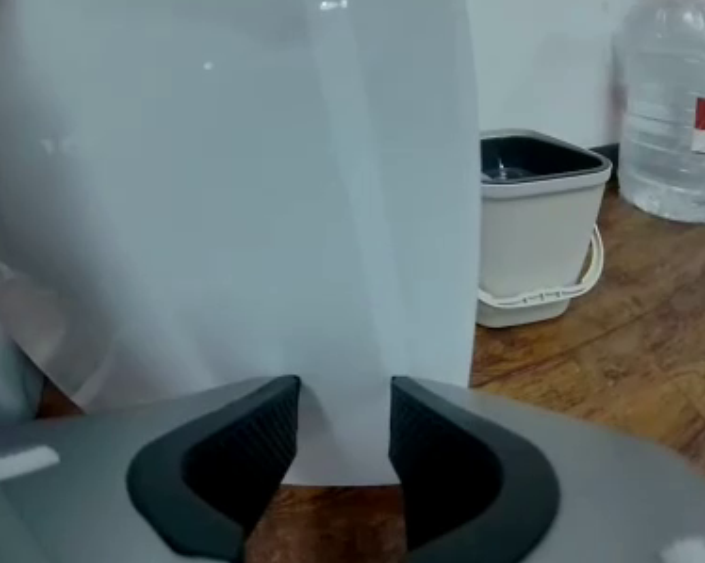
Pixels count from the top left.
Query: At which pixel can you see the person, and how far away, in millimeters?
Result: person not found
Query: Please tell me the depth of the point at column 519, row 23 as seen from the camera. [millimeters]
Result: ~353 mm
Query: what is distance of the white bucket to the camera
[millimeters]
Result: ~238 mm
